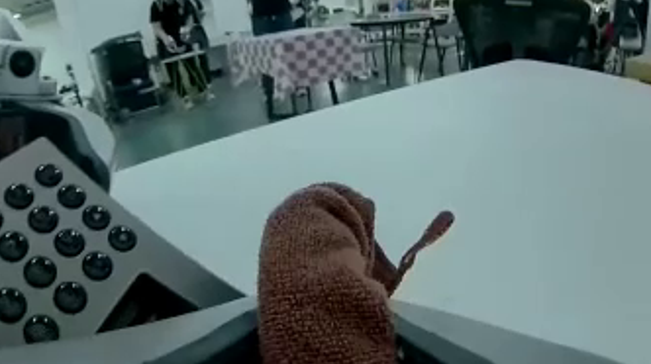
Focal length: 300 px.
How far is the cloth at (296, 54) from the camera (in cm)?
189.3
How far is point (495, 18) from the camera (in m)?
0.951
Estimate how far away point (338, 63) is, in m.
2.021
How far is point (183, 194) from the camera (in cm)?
26.6
